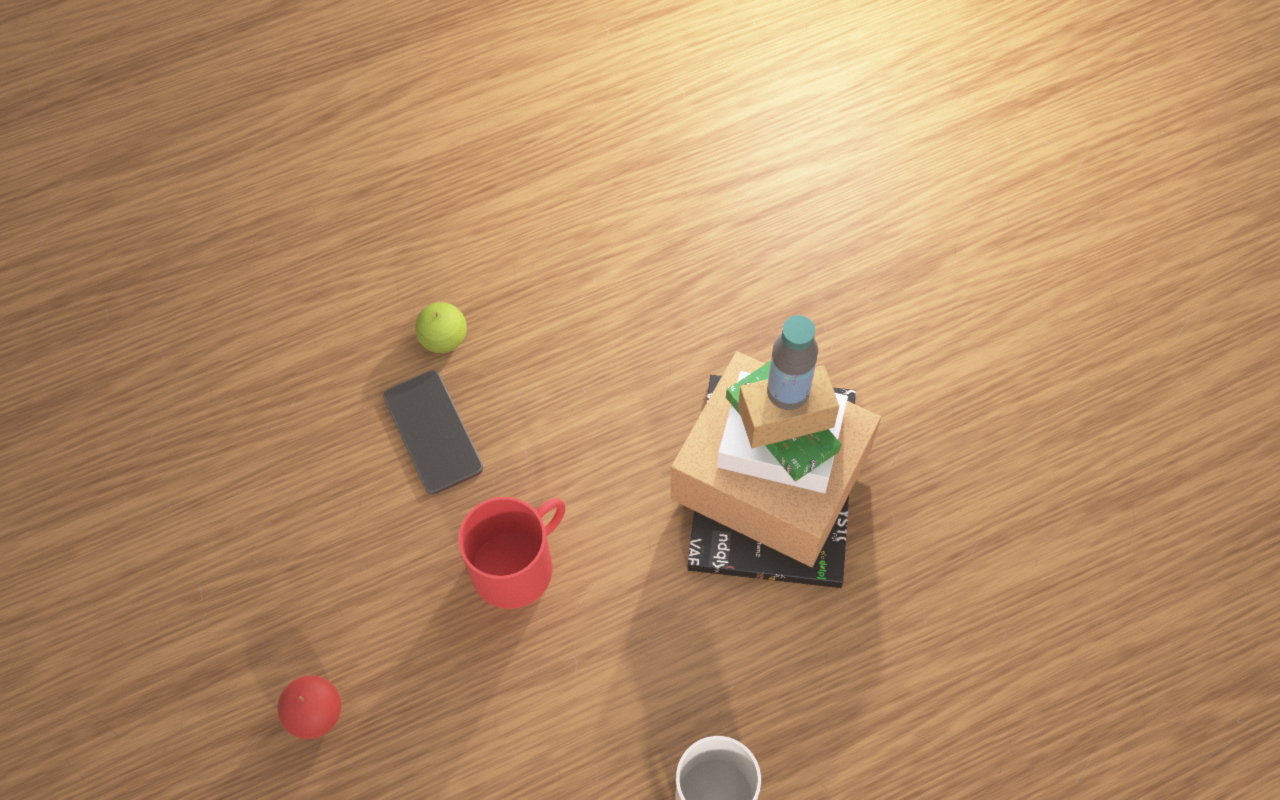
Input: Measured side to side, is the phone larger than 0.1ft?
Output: yes
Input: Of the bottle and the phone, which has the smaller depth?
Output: bottle
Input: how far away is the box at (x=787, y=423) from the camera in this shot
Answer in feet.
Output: 4.5
